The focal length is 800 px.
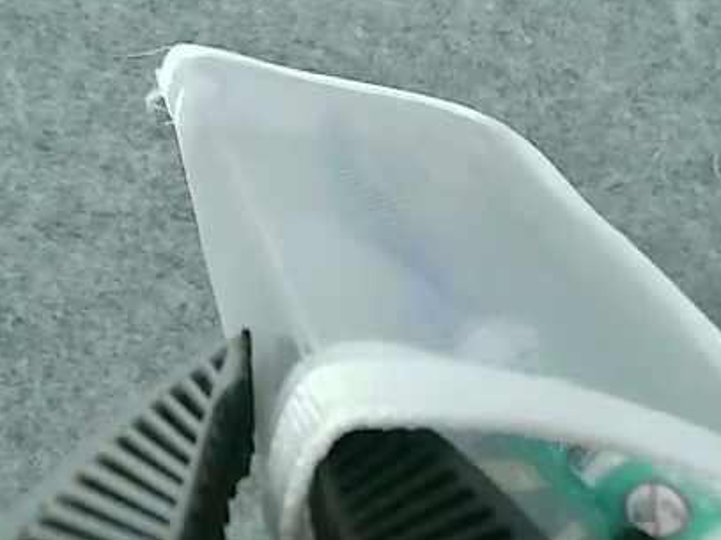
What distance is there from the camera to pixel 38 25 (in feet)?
1.141

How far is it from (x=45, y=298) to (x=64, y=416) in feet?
0.152

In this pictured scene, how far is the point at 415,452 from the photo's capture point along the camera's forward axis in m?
0.107

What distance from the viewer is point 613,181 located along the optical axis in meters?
0.360

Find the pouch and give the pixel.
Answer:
(376, 215)

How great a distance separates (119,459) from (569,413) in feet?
0.216

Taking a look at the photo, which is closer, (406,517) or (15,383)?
(406,517)

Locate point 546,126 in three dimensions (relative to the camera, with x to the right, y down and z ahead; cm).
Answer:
(8.5, -6.6, 36.8)

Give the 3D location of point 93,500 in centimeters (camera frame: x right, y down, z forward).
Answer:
(-3.2, 2.8, 9.5)

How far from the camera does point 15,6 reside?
35.0cm

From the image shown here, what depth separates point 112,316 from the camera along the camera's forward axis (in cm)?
29.9

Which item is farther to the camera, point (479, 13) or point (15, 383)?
point (479, 13)

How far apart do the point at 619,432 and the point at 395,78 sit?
10.60 inches

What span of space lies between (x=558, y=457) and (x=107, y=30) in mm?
296

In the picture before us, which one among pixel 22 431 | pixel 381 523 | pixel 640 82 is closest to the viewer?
pixel 381 523

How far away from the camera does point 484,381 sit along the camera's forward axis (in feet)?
0.392

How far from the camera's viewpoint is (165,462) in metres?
0.102

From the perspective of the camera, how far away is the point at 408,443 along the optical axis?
0.356ft
